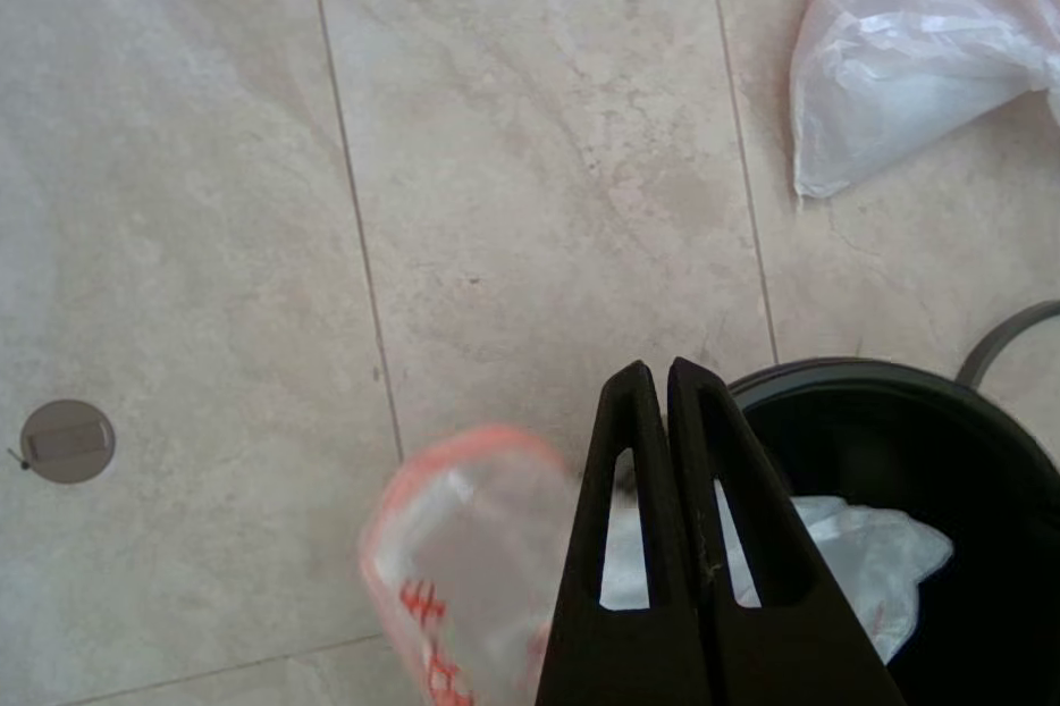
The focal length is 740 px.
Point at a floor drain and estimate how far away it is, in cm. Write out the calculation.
Pixel: (67, 440)
Edges: (65, 484), (69, 400)
Size in pixels = √((69 − 65)² + (484 − 400)²) = 84 px
Actual size ≈ 6.0 cm
Depth = focal length × actual size / size in pixels = 740 × 6.0 / 84 = 52.9 cm
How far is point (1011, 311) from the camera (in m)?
0.67
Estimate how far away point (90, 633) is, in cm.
53.3
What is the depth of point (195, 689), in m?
0.54
